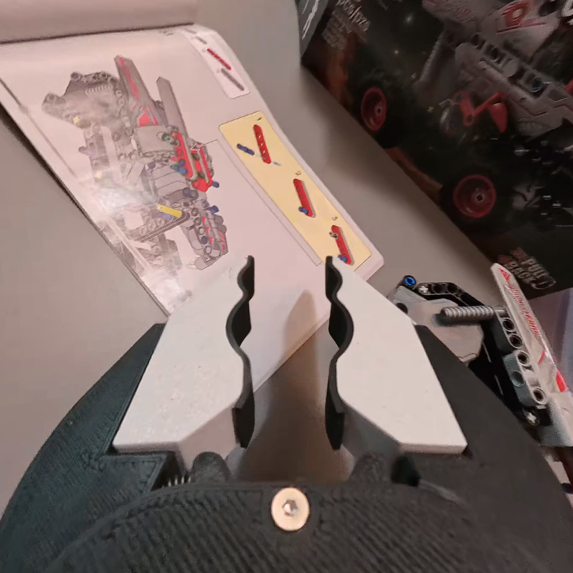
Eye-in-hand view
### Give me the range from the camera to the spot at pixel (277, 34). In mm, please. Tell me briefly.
I'd say 240 millimeters.

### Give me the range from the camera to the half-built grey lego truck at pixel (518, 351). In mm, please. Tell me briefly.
I'd say 143 millimeters.

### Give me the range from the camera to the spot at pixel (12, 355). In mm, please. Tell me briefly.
I'd say 112 millimeters.

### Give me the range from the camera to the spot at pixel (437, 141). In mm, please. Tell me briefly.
I'd say 221 millimeters.

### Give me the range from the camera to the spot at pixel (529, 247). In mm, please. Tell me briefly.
I'd say 231 millimeters.

